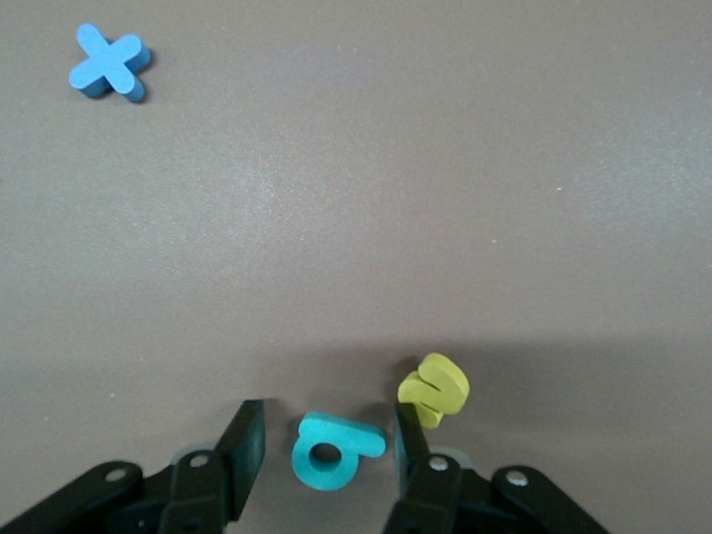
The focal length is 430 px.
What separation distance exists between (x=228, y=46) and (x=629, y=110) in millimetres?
158

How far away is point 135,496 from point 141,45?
153 millimetres

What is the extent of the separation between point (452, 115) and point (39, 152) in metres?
0.162

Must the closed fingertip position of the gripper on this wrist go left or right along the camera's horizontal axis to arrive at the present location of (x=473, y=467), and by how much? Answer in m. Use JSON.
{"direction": "right", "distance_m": 0.053}

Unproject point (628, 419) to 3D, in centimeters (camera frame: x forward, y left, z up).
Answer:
(16.1, -10.2, -5.7)

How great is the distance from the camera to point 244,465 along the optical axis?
13.5 centimetres

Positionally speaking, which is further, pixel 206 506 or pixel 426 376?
pixel 426 376

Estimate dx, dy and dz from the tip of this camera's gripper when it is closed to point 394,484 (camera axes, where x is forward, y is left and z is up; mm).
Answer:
(-3, -24, -21)

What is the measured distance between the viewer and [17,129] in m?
0.167

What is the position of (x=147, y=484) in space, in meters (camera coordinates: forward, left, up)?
(0.114, 0.056, -0.057)

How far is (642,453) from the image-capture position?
16.0cm

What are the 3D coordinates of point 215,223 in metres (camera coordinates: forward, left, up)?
(0.165, 0.055, 0.018)

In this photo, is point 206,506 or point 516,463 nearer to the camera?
point 206,506

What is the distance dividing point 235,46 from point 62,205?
92 mm

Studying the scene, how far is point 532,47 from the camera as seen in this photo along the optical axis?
0.547ft

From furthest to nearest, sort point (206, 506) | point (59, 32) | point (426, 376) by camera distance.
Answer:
point (59, 32), point (426, 376), point (206, 506)

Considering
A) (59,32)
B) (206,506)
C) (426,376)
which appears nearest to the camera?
(206,506)

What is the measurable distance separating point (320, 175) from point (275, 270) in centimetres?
4.1

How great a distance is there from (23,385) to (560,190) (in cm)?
21.9

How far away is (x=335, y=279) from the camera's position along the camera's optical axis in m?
0.164

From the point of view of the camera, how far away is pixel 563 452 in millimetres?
161

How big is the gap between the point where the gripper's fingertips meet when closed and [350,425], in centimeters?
1.4

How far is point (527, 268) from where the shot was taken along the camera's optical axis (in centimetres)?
16.3

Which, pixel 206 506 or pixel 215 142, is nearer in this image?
pixel 206 506

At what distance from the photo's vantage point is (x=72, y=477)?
162 mm

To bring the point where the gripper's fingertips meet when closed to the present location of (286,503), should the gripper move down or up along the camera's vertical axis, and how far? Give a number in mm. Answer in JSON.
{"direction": "down", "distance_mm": 28}

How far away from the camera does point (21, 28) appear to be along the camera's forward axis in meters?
0.168
